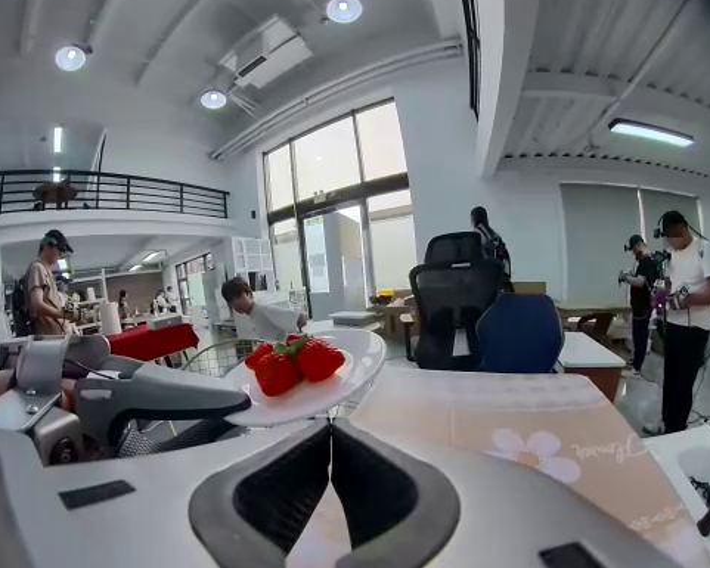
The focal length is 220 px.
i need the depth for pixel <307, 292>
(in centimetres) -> 499.0
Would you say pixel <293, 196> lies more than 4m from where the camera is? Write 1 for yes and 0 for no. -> 1
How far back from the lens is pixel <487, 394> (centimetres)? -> 48.5
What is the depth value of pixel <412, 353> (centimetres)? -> 146.4
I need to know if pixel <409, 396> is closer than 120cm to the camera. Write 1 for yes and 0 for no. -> 1
